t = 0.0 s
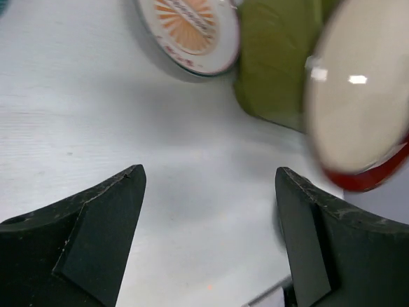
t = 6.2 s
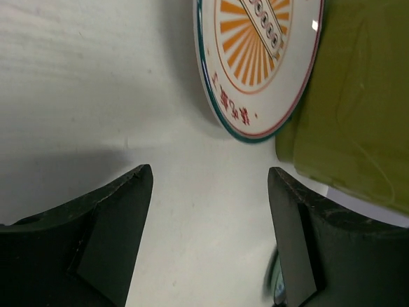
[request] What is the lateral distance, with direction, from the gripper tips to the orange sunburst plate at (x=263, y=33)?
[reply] Right 4.2 cm
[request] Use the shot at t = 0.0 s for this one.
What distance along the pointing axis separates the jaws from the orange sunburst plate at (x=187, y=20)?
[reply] Approx. 31.3 cm
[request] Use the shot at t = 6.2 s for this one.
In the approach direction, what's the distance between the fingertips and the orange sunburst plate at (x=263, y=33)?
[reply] Approx. 13.7 cm
